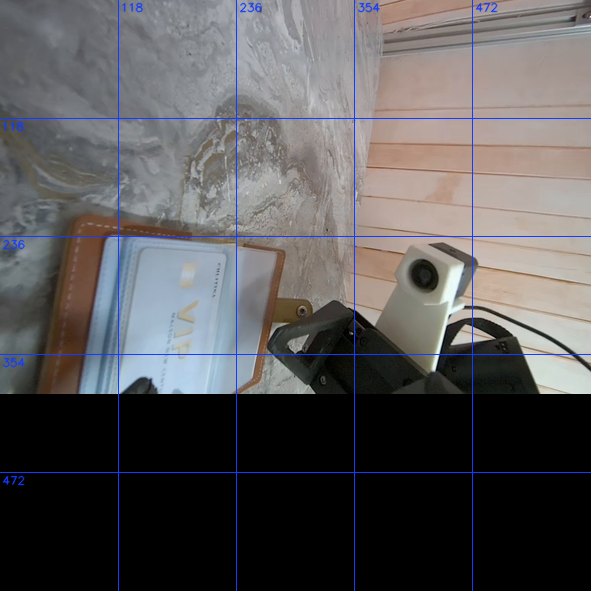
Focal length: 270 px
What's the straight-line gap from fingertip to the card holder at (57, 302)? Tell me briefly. Close to 0.081 m.
